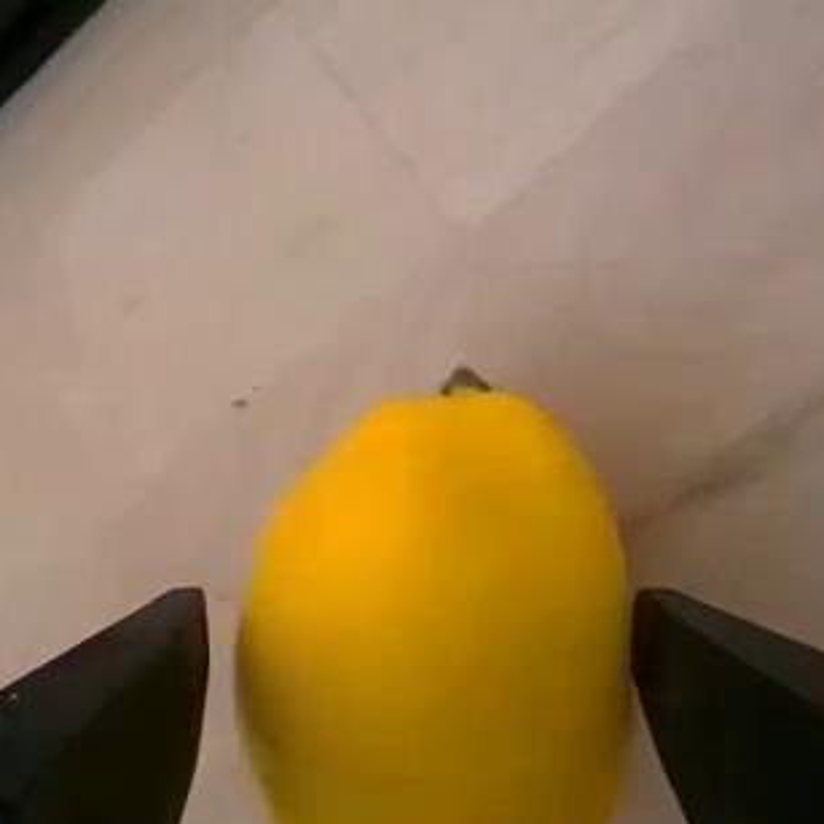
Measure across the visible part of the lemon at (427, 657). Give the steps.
Actual size ≈ 4.4 cm
Opposite edges: (237, 657), (626, 657)
Apparent size = 626 − 237 = 389 px
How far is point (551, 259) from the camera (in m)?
0.124
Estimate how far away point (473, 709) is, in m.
0.088
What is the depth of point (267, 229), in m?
0.133
